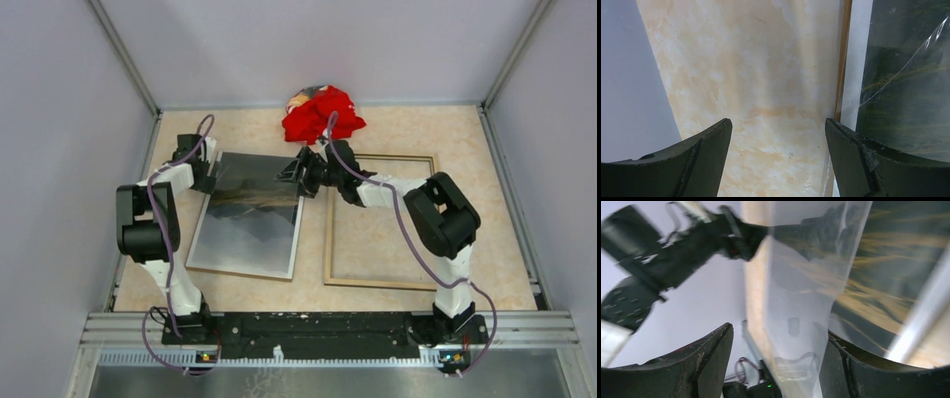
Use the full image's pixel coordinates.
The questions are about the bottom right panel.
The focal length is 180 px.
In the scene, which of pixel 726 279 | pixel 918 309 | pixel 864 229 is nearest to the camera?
pixel 918 309

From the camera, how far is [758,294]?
19.83 inches

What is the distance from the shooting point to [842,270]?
20.2 cm

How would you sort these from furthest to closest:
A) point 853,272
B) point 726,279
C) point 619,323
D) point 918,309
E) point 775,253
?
1. point 726,279
2. point 775,253
3. point 619,323
4. point 853,272
5. point 918,309

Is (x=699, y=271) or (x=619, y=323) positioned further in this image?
(x=699, y=271)

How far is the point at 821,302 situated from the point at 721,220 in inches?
7.53

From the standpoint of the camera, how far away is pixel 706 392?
0.091m

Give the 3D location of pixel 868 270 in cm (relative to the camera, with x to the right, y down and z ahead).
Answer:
(8.8, -2.7, 17.2)

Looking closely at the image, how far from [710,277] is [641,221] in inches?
14.53

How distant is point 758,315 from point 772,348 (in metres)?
0.110

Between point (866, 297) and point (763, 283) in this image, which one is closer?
point (866, 297)

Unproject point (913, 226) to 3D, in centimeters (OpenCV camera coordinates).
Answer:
(10.1, -5.4, 13.1)

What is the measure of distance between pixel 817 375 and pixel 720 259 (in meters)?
0.474

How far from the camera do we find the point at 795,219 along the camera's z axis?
27.0cm

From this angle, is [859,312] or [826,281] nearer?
[859,312]

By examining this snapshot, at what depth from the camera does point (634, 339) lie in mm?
591

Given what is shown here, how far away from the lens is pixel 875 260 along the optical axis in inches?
6.45

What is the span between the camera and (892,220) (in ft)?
0.471

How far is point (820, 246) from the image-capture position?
230 mm

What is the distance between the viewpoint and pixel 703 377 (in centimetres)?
8.8

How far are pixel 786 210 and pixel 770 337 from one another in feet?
0.986

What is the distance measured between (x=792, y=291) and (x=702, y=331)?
49.6 centimetres

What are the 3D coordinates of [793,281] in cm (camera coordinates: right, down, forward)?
(3.1, -3.0, 30.7)
